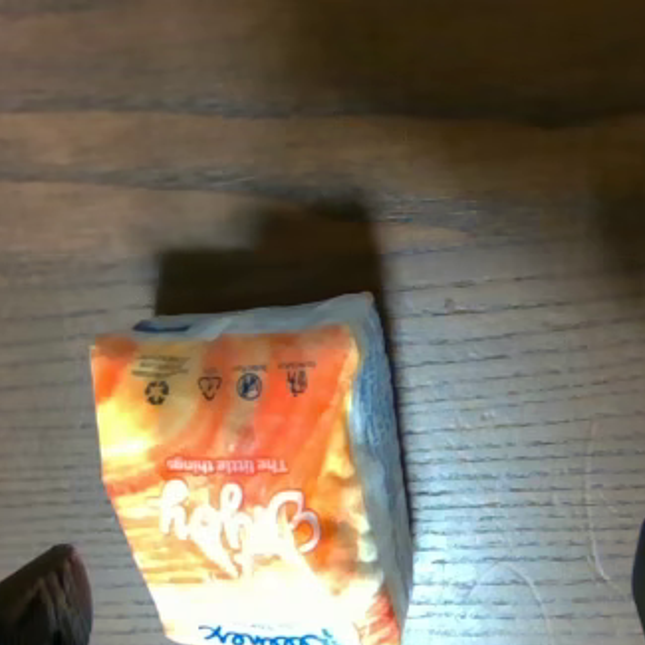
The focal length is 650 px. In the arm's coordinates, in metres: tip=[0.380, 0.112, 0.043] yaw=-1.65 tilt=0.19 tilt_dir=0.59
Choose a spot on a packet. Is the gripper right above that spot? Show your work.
Packet: pixel (241, 395)
Going straight down, the gripper lands at: (357, 518)
Gap right in the picture ≈ -0.020 m
Gap up in the picture ≈ 0.023 m
Picture right, in the arm's axes = (cos(yaw), sin(yaw)) = (cos(-1.65), sin(-1.65)) = (-0.079, -0.997)
Picture up, in the arm's axes = (-sin(yaw), cos(yaw)) = (0.997, -0.079)
Move = gap right × picture right + gap up × picture up = -0.020 × (-0.079, -0.997) + 0.023 × (0.997, -0.079) = (0.025, 0.018) m
Target = tip + move = (0.380, 0.112) + (0.025, 0.018) = (0.405, 0.130) m
Length of the move = √(0.025² + 0.018²) = 0.031 m
Lined up (within 0.02 m)? 0.031 ≥ 0.02, so no
